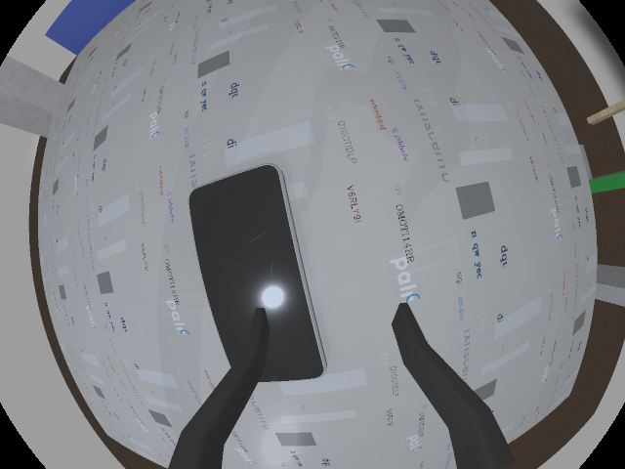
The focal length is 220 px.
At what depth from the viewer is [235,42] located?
0.147m

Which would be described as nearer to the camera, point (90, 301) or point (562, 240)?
point (562, 240)

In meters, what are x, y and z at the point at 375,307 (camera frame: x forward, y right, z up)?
(0.135, 0.041, -0.048)

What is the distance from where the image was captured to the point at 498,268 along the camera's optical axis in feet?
0.411

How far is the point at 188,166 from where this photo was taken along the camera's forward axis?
14.9 cm

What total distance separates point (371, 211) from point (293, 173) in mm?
56

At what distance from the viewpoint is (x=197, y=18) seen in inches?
6.07

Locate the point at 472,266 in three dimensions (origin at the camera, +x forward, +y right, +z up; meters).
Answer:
(0.128, 0.114, -0.023)

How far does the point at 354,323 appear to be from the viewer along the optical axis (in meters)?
0.136

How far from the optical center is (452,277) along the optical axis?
13.0 centimetres

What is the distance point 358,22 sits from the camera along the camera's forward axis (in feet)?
0.445

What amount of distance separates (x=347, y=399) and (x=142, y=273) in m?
0.202

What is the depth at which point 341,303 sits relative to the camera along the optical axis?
0.450 feet

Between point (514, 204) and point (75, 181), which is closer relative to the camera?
point (514, 204)

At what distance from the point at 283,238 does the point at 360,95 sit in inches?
4.59

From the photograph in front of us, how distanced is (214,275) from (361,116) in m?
0.148

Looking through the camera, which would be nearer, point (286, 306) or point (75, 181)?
point (286, 306)
